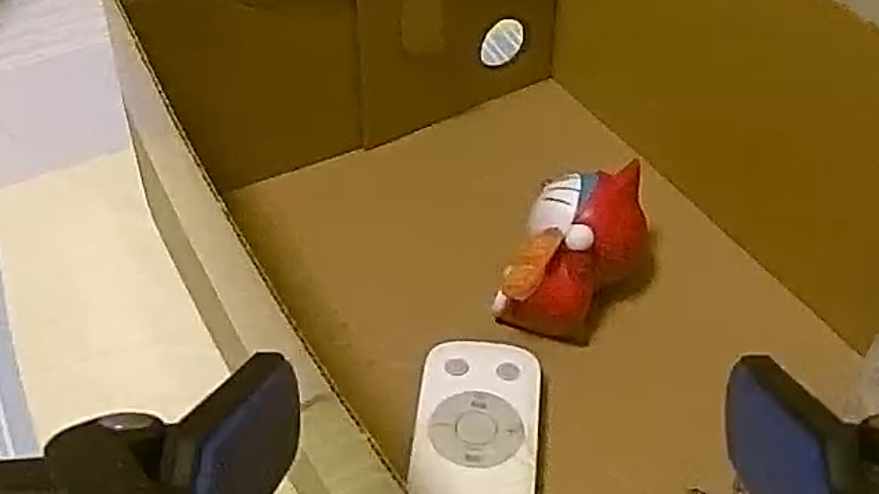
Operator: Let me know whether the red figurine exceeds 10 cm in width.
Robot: no
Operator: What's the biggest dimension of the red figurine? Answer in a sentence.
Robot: My estimate is 6.5 cm.
